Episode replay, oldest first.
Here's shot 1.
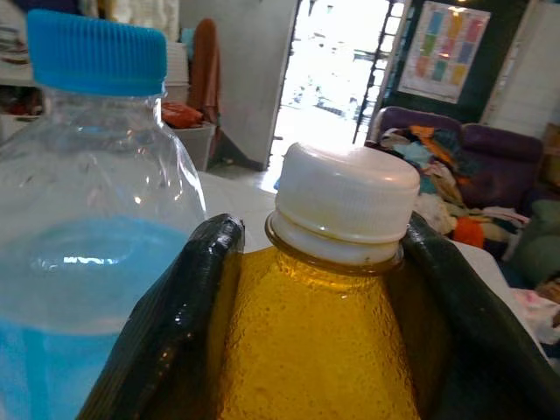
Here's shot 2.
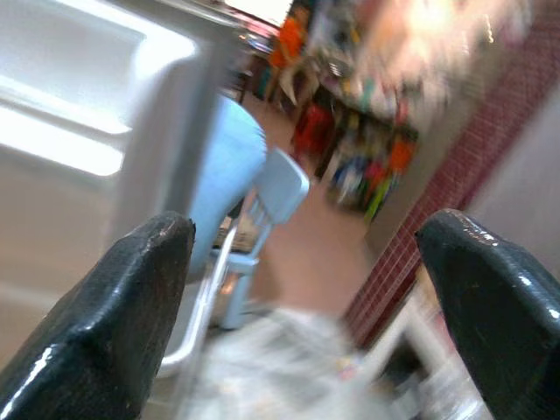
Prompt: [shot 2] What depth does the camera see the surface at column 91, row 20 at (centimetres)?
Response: Approximately 32.6 centimeters.

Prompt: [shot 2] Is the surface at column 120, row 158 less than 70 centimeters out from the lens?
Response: Yes.

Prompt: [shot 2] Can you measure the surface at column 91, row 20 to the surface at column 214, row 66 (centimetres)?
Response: Approximately 11.8 centimeters.

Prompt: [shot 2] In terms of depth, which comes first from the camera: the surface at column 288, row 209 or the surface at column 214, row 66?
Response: The surface at column 214, row 66.

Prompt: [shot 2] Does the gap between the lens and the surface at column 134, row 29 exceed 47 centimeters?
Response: No.

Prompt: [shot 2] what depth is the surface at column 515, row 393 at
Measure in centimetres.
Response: Approximately 6.6 centimeters.

